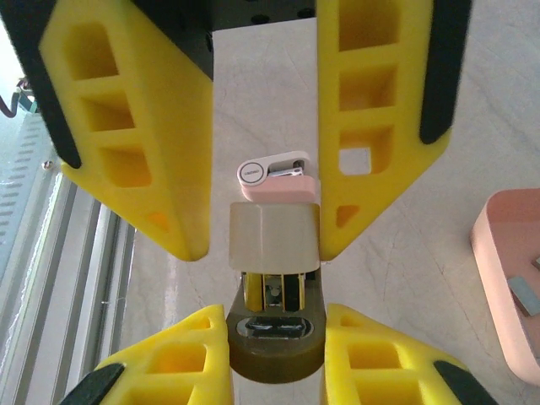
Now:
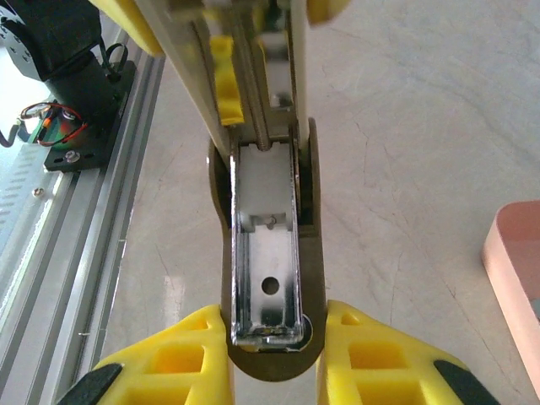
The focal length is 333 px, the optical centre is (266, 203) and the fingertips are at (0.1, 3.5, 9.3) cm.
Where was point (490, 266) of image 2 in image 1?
[477, 247]
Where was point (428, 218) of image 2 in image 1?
[424, 198]
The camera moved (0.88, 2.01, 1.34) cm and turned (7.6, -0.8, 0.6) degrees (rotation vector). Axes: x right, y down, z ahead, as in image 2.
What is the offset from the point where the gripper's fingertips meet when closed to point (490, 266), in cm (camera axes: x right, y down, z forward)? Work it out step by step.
Same point in image 1: (477, 247)
Lens distortion: small
With the camera's turn undone = (477, 247) rotated by (-7.6, 0.8, -0.6) degrees = (490, 291)
Shift in y = 291 - 266 = 25 px
Pixels from centre = 291 - 203 = 88 px
Depth = (focal length · move down - pixels from centre · move ahead) / shift = (333 · 2.01 - 88 · 1.34) / 25 = (669.33 - 117.92) / 25 = 551.41 / 25 = 22.1 cm
Right of the camera ≈ 15.1 cm
Down from the camera ≈ 4.2 cm
From the fingertips = (right, down, depth) - fingertips = (15.1, 4.2, 22.1) - (0.1, 3.5, 9.3) = (15.0, 0.7, 12.8) cm
Between the fingers? no
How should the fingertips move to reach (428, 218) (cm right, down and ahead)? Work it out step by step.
Same point in image 1: (424, 198)
Lens distortion: small
With the camera's turn undone = (424, 198) rotated by (-7.6, 0.8, -0.6) degrees = (431, 241)
Shift in y = 241 - 218 = 23 px
Pixels from centre = 241 - 203 = 38 px
Depth = (focal length · move down - pixels from centre · move ahead) / shift = (333 · 2.01 - 38 · 1.34) / 23 = (669.33 - 50.92) / 23 = 618.41 / 23 = 26.9 cm
Right of the camera = (x - centre x) · depth / focal length = (428 - 266) · 26.9 / 333 = 13.1 cm
Down from the camera = (y - centre y) · depth / focal length = (218 - 203) · 26.9 / 333 = 1.2 cm
From the fingertips = (right, down, depth) - fingertips = (13.1, 1.2, 26.9) - (0.1, 3.5, 9.3) = (13.0, -2.3, 17.6) cm
Between the fingers? no
